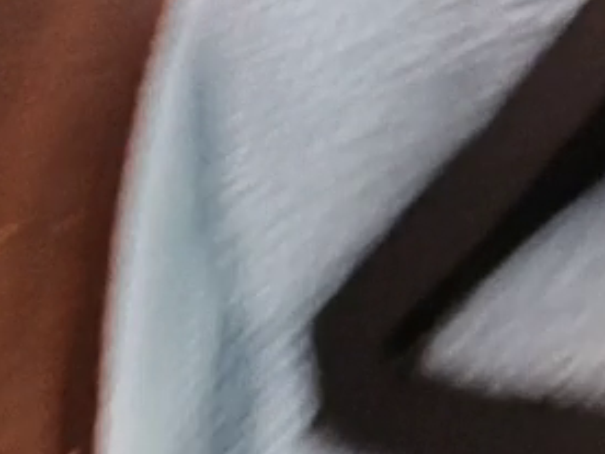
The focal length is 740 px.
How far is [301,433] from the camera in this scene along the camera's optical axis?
0.09 m

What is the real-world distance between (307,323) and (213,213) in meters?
0.02

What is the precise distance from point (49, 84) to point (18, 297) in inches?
1.19

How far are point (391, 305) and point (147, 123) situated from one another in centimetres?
4.5

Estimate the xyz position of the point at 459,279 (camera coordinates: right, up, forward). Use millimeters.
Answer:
(17, -6, 77)

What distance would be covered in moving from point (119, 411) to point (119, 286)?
0.67 inches

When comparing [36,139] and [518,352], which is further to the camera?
[36,139]

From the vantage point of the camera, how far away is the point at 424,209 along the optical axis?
0.267 feet

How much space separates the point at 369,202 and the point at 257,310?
2.1 cm

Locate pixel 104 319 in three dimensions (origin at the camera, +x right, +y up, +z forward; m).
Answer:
(-0.028, -0.012, 0.101)

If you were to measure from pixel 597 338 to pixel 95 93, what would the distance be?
0.252 feet

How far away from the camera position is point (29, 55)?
102mm

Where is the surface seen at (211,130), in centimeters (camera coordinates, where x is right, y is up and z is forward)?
(-1.2, 1.3, 9.7)

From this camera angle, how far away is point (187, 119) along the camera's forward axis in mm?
97

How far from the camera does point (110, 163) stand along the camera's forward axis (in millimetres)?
105

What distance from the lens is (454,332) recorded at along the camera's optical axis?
0.08 metres

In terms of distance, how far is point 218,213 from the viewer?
0.313 ft

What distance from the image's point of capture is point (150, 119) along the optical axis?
0.10m

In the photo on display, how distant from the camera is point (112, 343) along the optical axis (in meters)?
0.10

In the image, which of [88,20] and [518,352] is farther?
[88,20]
